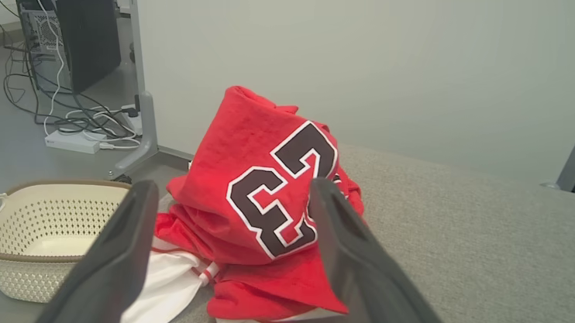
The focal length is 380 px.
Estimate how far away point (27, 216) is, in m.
0.854
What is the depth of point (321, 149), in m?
0.278
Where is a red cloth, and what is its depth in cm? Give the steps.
Pixel: (238, 221)
Opposite edges: (242, 318), (278, 106)
Size in the image = √((278 - 242)² + (318 - 106)²) = 215 px
True size ≈ 15.2 cm
Distance = focal length × true size / size in the image = 380 × 15.2 / 215 = 26.9 cm
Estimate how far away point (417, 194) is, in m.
0.425
